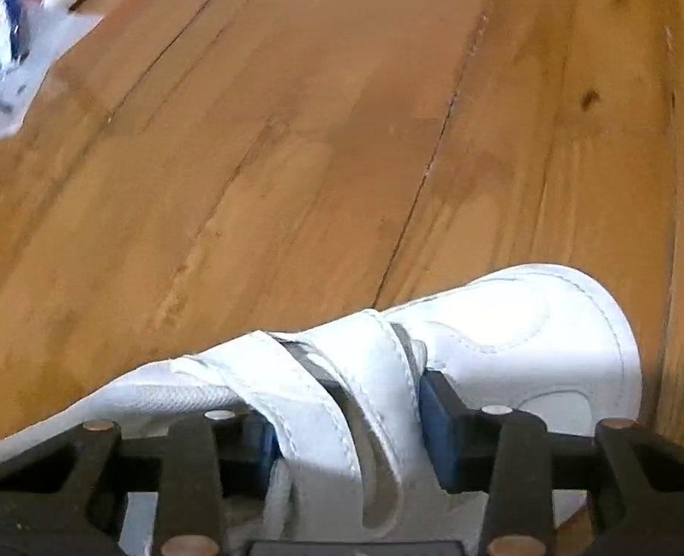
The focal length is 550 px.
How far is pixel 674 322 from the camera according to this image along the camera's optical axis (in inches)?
8.89

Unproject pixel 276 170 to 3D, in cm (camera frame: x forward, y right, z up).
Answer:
(37.6, -4.5, 7.3)

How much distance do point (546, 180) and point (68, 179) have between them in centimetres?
42.5

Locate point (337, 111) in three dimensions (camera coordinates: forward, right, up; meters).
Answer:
(0.388, -0.004, 0.118)

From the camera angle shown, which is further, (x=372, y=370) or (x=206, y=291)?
(x=206, y=291)

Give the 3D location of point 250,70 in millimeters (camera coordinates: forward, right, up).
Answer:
(463, -81, 181)

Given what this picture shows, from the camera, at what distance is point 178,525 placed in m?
0.063

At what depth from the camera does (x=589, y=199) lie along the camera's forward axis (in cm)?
27.7

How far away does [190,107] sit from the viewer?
466 mm

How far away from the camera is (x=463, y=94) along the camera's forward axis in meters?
0.353

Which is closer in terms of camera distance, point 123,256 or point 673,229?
point 673,229

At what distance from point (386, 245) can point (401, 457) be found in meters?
0.194

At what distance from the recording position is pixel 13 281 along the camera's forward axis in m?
0.434

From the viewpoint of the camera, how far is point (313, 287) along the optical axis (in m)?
0.311

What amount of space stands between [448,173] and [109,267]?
0.820 ft

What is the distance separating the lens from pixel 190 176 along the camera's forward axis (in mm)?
410

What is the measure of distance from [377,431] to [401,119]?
277 mm

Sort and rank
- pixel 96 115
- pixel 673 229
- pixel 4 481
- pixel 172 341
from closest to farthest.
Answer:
pixel 4 481 < pixel 673 229 < pixel 172 341 < pixel 96 115

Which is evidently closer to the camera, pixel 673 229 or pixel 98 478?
pixel 98 478

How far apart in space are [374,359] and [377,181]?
0.734ft

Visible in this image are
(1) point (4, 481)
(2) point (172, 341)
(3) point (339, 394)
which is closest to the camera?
(1) point (4, 481)

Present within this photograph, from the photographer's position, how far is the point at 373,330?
0.438ft

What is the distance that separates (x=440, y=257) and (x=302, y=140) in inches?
5.80
